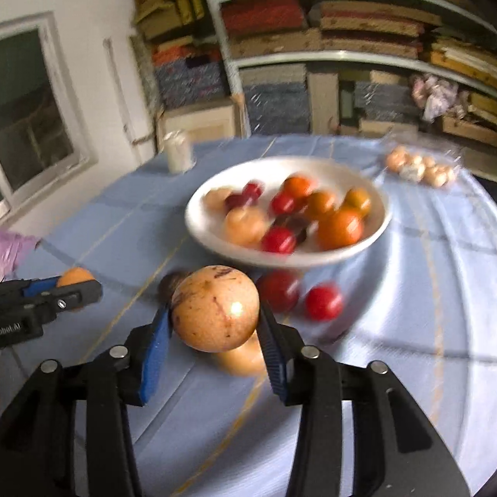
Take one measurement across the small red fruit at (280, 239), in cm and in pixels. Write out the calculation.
Real span ≈ 3.2 cm
Edges: (263, 237), (296, 242)
Apparent span = √((296 - 263)² + (242 - 237)²) = 33 px
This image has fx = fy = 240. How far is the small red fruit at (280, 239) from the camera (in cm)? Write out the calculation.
Depth = focal length × real span / apparent span = 240 × 3.2 / 33 = 23.3 cm
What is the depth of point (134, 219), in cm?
40.5
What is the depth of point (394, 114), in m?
0.844
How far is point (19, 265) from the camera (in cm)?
37.3
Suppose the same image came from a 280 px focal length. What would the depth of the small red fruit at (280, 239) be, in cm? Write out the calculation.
Depth = focal length × real span / apparent span = 280 × 3.2 / 33 = 27.2 cm
